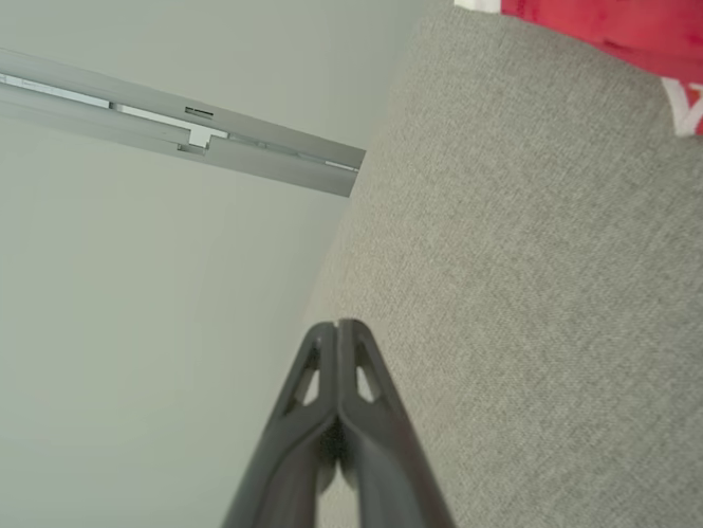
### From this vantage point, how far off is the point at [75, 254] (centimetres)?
About 70.4 centimetres.

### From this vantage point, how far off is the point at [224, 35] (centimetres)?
About 60.9 centimetres.

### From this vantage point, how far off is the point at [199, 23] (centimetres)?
About 59.5 centimetres.

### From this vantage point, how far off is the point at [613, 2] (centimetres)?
About 15.1 centimetres.

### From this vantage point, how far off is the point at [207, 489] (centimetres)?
About 107.1 centimetres.

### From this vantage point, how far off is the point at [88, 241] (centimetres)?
About 69.9 centimetres.

